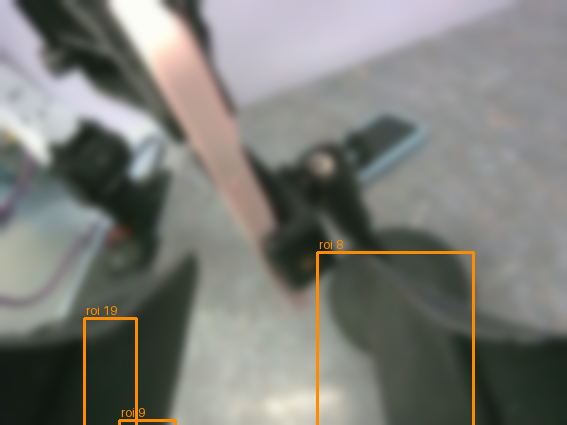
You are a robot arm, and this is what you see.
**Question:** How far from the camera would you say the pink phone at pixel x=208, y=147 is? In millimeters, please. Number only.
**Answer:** 99

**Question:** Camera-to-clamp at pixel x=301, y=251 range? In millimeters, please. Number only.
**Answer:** 130

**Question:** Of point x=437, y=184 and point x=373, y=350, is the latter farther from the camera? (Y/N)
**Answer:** N.

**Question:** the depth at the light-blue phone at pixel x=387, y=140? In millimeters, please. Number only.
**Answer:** 415

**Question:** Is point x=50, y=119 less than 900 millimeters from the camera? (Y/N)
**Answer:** Y.

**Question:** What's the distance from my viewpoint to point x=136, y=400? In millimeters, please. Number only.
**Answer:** 87

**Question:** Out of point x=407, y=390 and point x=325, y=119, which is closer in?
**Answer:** point x=407, y=390

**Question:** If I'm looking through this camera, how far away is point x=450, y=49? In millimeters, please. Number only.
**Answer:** 516

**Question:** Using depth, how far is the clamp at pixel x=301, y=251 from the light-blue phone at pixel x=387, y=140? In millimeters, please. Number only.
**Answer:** 325

